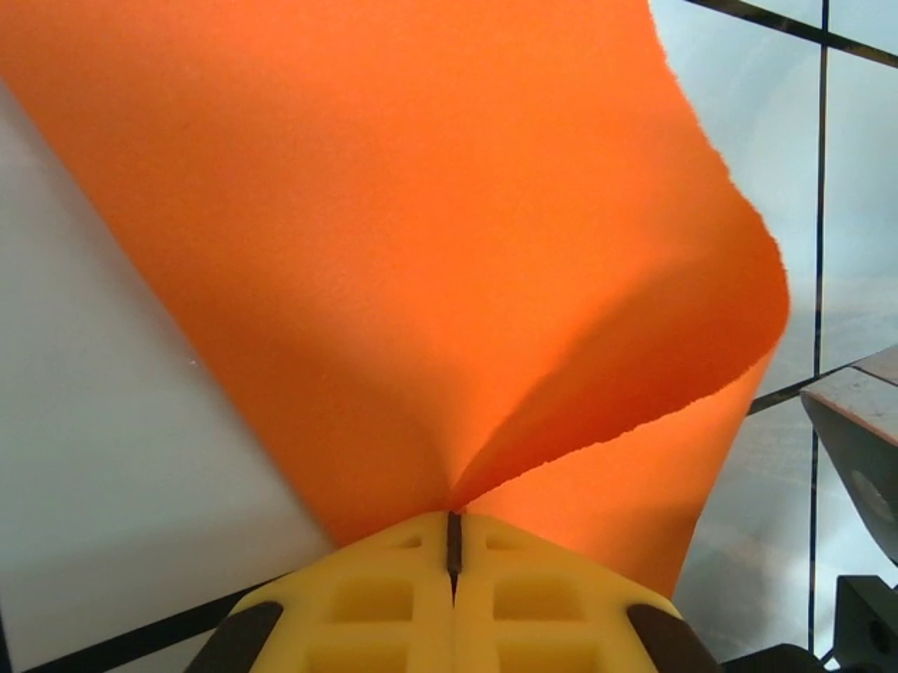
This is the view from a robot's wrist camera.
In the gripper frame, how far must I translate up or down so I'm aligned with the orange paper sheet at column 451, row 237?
up: 4.7 cm
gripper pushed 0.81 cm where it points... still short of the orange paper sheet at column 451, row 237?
yes
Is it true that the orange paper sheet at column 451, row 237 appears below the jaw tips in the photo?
no
